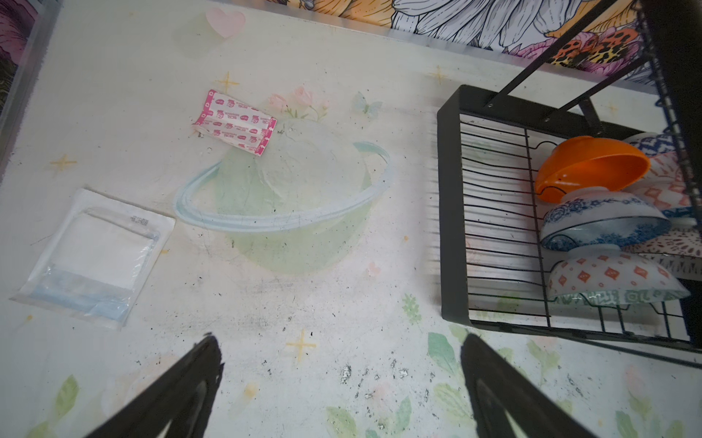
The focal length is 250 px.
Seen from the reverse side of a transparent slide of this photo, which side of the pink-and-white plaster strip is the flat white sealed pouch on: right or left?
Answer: right
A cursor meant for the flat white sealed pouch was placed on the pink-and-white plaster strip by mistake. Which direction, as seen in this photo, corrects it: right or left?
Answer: left
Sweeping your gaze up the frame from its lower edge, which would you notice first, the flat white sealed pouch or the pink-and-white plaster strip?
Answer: the flat white sealed pouch
